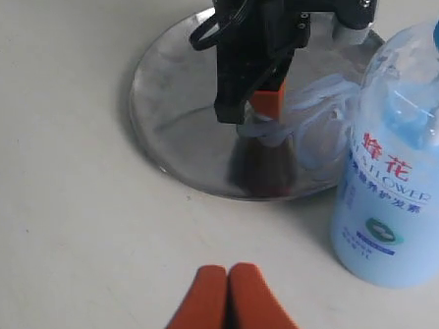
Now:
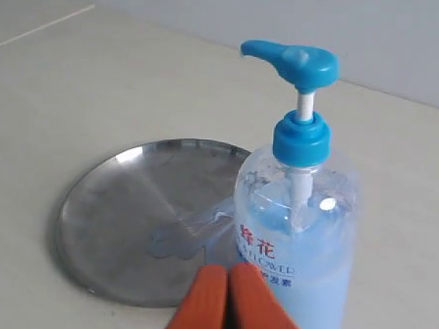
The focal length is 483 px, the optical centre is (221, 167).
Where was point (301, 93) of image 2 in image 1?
out of view
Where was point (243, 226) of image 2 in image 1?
[368, 135]
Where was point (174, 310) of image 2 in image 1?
[255, 204]
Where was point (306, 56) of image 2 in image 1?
out of view
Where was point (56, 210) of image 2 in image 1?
[129, 76]
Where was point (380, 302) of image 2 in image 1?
out of view
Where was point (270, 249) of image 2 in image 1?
[404, 170]
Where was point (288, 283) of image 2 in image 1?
[416, 209]
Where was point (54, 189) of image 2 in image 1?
[125, 49]
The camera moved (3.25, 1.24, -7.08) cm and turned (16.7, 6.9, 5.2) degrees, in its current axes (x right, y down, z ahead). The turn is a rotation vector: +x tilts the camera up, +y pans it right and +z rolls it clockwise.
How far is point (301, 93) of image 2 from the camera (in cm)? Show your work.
In image 1: out of view, so can't triangulate
Depth ≈ 28.2 cm
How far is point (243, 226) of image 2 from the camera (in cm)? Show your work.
In image 1: (368, 135)
Lens distortion: small
Corrected for the turn = (368, 135) rotated by (-16.7, -6.9, -5.2) degrees = (311, 266)
Shift in x = 311 - 243 = 68 px
Pixels from centre = 311 - 221 = 90 px
Depth = (focal length * move right - pixels from centre * move ahead) / shift = (483 * 3.25 - 90 * (-7.08)) / 68 = (1569.75 - (-637.2)) / 68 = 2206.95 / 68 = 32.5 cm
